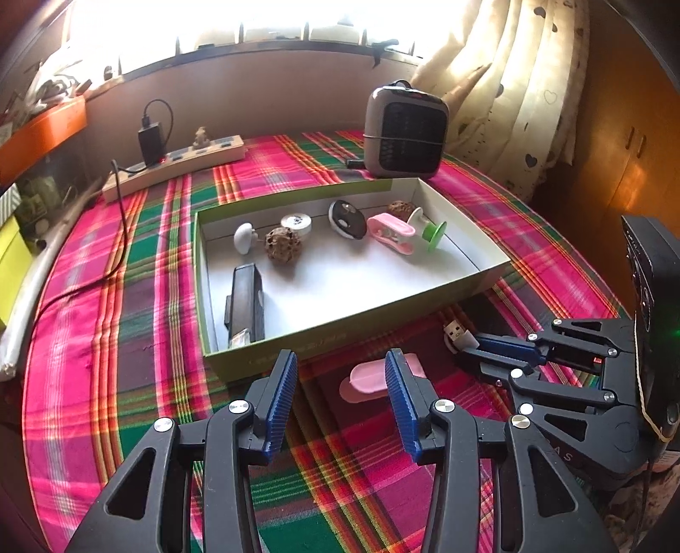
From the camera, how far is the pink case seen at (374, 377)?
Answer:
It's about 13.4 cm away.
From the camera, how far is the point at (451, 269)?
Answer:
It's about 22.9 cm away.
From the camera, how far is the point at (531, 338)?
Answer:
It's about 13.9 cm away.
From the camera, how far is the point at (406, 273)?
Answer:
It's about 21.9 cm away.
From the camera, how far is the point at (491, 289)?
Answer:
It's about 22.0 cm away.
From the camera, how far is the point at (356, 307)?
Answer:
It's about 19.2 cm away.
